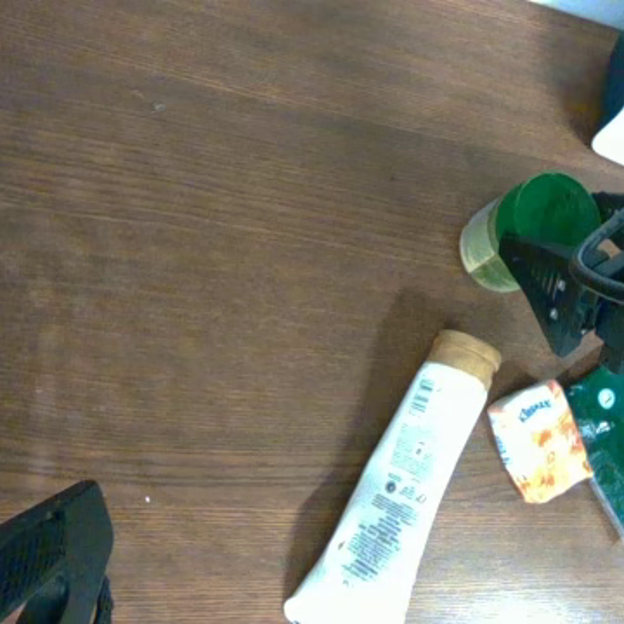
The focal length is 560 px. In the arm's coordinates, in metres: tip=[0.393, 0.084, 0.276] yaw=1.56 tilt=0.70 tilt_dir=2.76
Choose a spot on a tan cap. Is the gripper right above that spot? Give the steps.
Tan cap: pixel (460, 352)
Going straight down, the gripper lands at: (257, 444)
Gap right in the image ≈ 0.125 m
Gap up in the image ≈ 0.060 m
Image right, in the arm's axes = (cos(yaw), sin(yaw)) = (cos(1.56), sin(1.56)) = (0.011, 1.000)
Image up, in the arm's axes = (-sin(yaw), cos(yaw)) = (-1.000, 0.011)
Move = gap right * image right + gap up * image up = 0.125 * (0.011, 1.000) + 0.060 * (-1.000, 0.011) = (-0.059, 0.126) m
Goal = tip + move = (0.393, 0.084) + (-0.059, 0.126) = (0.334, 0.210) m
Distance to move = sqrt((-0.059)^2 + 0.126^2) = 0.139 m
Lined up (within 0.02 m)? 0.139 >= 0.02, so no
